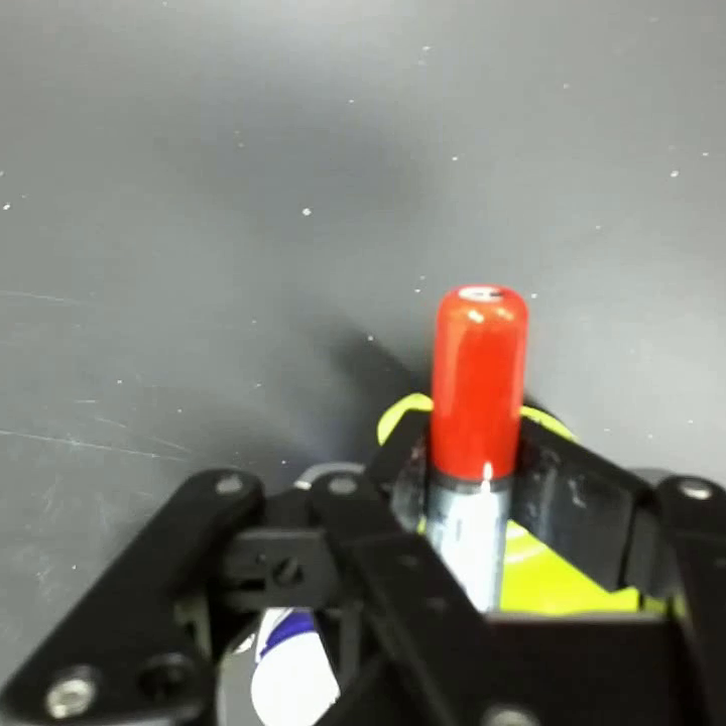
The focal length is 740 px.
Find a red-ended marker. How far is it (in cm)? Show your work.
Position in the image: (479, 349)
Endpoints: (429, 444), (515, 449)
Apparent size = √((515 − 429)² + (449 − 444)²) = 86 px
Real size ≈ 1.7 cm
Distance from the camera = focal length × real size / apparent size = 740 × 1.7 / 86 = 14.6 cm
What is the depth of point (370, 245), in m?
0.30
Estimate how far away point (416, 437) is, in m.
0.15
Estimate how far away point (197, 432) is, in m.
0.34
